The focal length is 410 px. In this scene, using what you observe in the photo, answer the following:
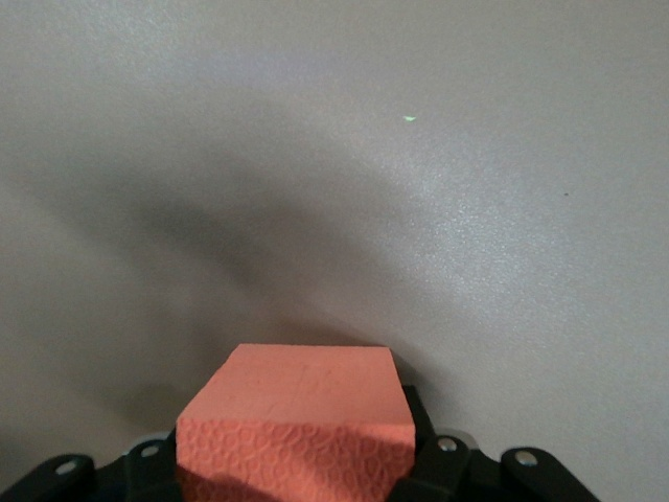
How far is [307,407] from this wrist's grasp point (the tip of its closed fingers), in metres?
0.063

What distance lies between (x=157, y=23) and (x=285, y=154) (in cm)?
6.6

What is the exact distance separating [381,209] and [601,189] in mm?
80

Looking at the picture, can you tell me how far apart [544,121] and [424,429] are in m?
0.113

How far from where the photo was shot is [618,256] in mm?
148

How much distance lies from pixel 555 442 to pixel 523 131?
4.72 inches

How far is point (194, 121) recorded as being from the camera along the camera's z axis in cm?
14.9

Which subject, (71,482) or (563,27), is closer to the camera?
(71,482)

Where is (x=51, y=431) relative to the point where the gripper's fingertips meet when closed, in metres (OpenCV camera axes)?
(-0.106, 0.013, 0.000)

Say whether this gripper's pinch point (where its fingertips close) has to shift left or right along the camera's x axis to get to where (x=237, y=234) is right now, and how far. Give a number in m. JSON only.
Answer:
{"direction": "left", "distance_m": 0.027}

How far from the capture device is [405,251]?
0.151 m

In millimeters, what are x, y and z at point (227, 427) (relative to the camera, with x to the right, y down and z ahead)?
(-26, 42, 97)

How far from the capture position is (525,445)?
0.515 feet

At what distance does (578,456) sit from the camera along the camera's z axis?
0.157 metres

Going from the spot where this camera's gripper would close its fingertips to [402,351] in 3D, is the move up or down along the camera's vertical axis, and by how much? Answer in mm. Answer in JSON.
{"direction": "up", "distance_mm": 22}

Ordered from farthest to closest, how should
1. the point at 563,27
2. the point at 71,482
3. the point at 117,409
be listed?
the point at 117,409, the point at 563,27, the point at 71,482

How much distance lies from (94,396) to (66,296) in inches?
1.65

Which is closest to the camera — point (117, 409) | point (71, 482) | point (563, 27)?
point (71, 482)

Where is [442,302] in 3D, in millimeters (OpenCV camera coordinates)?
(40, 19, 152)

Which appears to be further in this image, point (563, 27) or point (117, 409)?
point (117, 409)

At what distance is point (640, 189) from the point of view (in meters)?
0.145

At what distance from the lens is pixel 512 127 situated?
145 mm

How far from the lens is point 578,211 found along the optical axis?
0.147 m

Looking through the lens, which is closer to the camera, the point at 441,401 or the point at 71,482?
the point at 71,482

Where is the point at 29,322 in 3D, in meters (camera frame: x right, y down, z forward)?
(-0.122, 0.028, 0.159)

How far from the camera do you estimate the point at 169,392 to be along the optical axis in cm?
16.0
